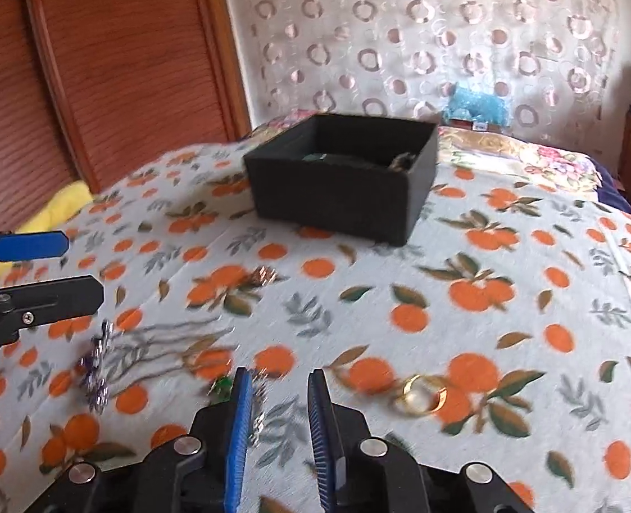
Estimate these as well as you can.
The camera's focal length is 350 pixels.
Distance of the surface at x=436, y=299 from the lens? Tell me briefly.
The camera sees the surface at x=436, y=299 at a depth of 0.194 metres.
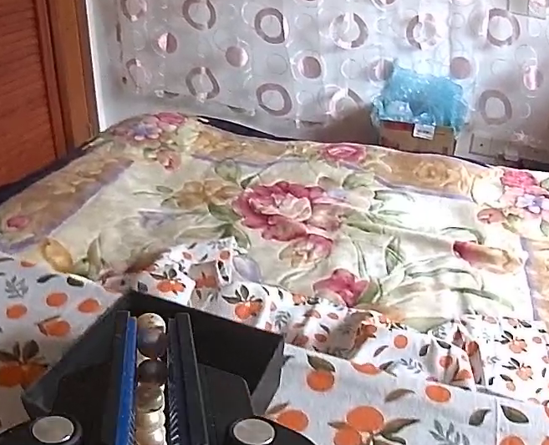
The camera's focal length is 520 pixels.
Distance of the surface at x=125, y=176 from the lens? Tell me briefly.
The camera sees the surface at x=125, y=176 at a depth of 1.246 metres.
